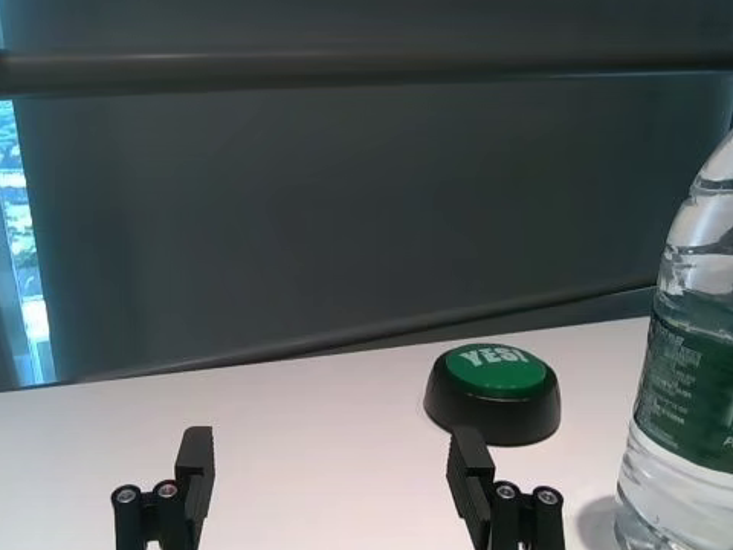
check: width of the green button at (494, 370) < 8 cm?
Yep.
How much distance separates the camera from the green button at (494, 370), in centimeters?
The depth is 37.4 cm.
